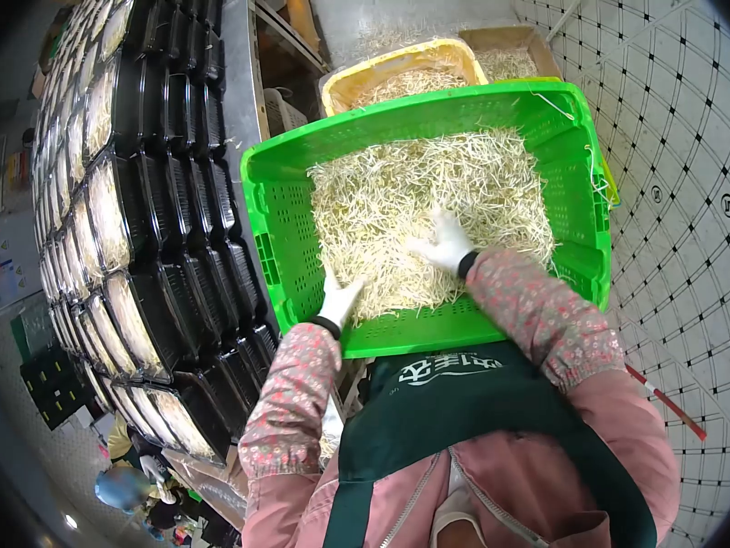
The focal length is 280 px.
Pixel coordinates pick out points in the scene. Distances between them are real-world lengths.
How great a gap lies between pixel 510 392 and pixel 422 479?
12.4 cm

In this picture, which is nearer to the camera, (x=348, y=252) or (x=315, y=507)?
(x=315, y=507)

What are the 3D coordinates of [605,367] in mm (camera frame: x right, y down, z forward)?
(245, 97, 196)

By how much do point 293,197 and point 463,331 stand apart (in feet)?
1.36

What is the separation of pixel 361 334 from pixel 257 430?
0.28 metres

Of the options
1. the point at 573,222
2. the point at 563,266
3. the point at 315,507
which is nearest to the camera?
the point at 315,507

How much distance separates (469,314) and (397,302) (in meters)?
0.16

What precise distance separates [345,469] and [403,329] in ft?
1.04

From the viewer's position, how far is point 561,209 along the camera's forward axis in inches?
16.75

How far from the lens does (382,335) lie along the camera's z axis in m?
0.51

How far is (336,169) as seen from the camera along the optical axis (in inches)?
23.52

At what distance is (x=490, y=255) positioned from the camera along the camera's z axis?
0.41m

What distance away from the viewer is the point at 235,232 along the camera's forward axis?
0.56 m

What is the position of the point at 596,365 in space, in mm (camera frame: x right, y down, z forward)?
(238, 96, 205)

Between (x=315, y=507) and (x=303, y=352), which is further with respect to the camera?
(x=303, y=352)

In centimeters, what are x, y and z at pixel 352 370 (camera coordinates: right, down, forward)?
(-4.3, 32.3, 90.5)

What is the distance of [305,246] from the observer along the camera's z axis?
1.880 feet

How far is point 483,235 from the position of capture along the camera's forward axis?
58.4 centimetres

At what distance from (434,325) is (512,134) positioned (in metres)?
0.46

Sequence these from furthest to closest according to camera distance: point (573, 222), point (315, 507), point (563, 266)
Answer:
point (563, 266), point (573, 222), point (315, 507)

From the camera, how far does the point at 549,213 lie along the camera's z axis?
49.7 cm

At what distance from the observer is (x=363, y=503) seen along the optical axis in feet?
0.59

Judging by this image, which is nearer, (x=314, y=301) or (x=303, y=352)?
(x=303, y=352)
